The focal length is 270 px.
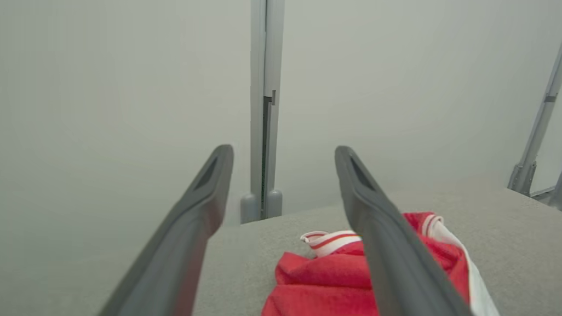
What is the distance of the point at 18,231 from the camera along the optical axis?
545 mm

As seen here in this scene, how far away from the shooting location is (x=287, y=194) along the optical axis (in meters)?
0.73

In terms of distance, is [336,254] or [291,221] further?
[291,221]

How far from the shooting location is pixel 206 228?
81 millimetres

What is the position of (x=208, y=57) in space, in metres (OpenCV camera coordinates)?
(-0.145, -0.200, 0.528)

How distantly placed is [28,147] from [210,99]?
1.110 feet

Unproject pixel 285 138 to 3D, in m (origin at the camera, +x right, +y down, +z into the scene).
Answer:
(0.011, -0.047, 0.657)

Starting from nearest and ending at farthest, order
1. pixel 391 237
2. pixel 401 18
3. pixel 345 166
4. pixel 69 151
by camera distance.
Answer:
pixel 391 237, pixel 345 166, pixel 69 151, pixel 401 18

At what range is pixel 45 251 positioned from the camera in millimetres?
578

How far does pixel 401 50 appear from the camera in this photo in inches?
25.57

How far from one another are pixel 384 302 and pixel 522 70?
1108mm

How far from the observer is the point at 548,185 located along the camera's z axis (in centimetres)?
104.6

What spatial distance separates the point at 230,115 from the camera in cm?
59.0

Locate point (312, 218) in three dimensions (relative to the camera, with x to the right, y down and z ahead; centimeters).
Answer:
(4.8, 9.2, 41.4)

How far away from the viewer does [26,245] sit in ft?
1.84

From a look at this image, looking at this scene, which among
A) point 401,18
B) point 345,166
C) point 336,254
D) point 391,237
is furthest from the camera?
point 401,18

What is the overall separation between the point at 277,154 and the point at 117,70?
0.37 metres

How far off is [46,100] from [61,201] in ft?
0.67

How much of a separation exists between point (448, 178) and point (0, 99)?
1155 millimetres

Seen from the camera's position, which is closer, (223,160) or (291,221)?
(223,160)

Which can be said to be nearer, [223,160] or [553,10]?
[223,160]

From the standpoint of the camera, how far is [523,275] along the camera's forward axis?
30.4 cm

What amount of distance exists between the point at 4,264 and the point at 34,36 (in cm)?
46.6
